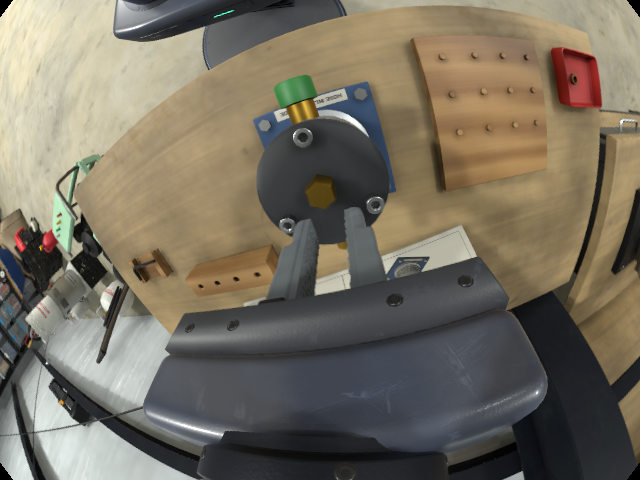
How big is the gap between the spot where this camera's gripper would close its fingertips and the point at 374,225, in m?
0.198

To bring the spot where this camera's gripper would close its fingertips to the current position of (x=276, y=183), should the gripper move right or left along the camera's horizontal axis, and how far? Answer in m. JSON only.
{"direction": "left", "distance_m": 0.040}

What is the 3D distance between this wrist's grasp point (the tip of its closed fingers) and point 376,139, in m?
0.172

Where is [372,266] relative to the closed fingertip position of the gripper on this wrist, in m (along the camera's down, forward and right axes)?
(0.020, -0.063, 0.014)

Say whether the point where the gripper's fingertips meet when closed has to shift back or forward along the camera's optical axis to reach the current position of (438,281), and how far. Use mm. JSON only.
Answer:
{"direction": "back", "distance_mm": 97}

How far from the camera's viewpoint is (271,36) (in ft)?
2.037

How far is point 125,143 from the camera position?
0.279 meters

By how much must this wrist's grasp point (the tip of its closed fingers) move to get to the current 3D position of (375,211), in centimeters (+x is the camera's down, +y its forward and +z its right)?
(-1.1, 0.6, 3.2)

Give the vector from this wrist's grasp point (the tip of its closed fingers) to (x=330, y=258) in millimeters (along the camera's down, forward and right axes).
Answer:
(39, 220, 9)

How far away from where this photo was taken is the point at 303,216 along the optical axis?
18.2 cm

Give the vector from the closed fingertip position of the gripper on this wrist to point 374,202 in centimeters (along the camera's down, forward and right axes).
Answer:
(-1.8, 0.8, 3.1)

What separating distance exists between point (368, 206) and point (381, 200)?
10 millimetres

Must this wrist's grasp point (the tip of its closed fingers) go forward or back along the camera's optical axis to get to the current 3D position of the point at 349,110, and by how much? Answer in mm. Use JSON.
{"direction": "forward", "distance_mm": 95}

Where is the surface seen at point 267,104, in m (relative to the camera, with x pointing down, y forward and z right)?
(-0.171, 0.257, -0.066)

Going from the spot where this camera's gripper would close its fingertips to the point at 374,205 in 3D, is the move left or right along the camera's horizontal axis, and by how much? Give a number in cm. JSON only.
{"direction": "right", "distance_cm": 3.2}

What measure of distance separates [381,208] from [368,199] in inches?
0.45

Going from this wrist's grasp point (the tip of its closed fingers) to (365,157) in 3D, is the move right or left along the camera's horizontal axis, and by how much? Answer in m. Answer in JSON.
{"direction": "right", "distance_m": 0.024}

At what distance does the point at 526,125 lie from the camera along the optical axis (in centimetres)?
21.8

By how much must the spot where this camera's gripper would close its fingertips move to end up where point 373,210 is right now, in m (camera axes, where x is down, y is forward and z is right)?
(-0.012, 0.006, 0.030)

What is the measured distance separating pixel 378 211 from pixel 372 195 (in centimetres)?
1.2
